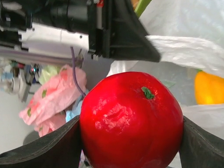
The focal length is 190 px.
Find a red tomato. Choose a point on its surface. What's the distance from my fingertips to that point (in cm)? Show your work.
Where the fingertips would meet: at (131, 119), depth ≈ 14.9 cm
Red tomato: at (132, 125), depth ≈ 10.7 cm
Forward = object depth - fingertip depth = 10.7 - 14.9 = -4.2 cm
Right of the fingertips ≈ 0.1 cm
Down from the fingertips ≈ -0.1 cm
Straight-line distance = √(forward² + right² + down²) = √((-4.2)² + 0.1² + (-0.1)²) = 4.2 cm
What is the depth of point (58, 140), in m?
0.094
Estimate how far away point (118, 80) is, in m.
0.122
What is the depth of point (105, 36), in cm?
25.5
